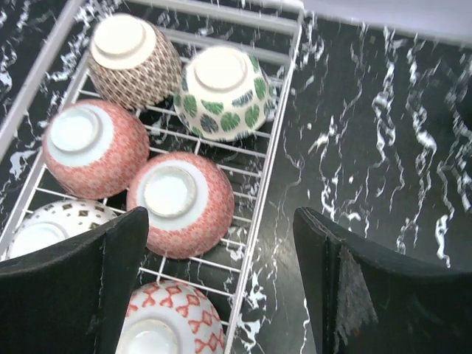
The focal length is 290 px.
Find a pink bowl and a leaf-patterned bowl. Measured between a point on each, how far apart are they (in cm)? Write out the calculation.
Pink bowl: at (96, 144), depth ≈ 28.7 cm
Leaf-patterned bowl: at (223, 99), depth ≈ 30.7 cm
Difference in the image plane ≈ 13.5 cm
Depth difference = 30.7 - 28.7 = 2.0 cm
Total distance = √(difference in the image plane² + depth difference²) = √(13.5² + 2.0²) = 13.6 cm
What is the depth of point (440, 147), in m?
0.385
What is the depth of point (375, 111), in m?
0.402
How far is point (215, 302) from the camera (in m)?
0.334
